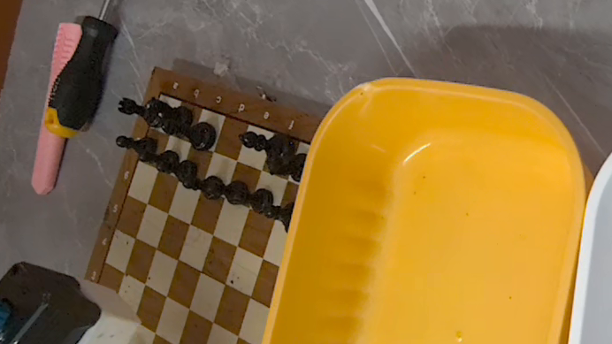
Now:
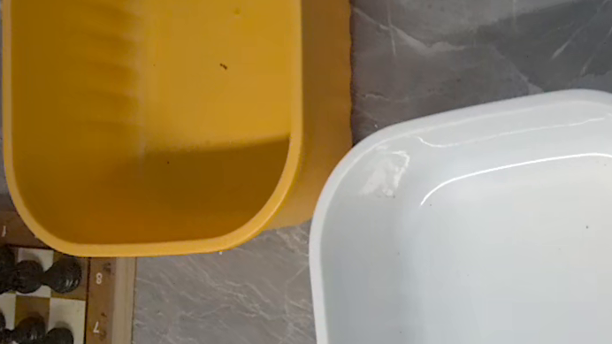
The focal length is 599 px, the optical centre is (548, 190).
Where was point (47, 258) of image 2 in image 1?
hidden
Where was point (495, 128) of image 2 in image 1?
out of view
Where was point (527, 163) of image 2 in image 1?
out of view
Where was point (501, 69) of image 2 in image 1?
out of view
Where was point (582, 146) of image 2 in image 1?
out of view
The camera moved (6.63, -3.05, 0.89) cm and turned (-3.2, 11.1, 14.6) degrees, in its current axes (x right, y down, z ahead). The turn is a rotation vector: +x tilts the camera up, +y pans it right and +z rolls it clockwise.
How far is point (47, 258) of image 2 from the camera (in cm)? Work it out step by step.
Same point in image 1: hidden, so can't triangulate
Depth ≈ 34.5 cm
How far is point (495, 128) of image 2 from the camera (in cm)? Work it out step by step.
Same point in image 1: out of view, so can't triangulate
Depth ≈ 25.2 cm
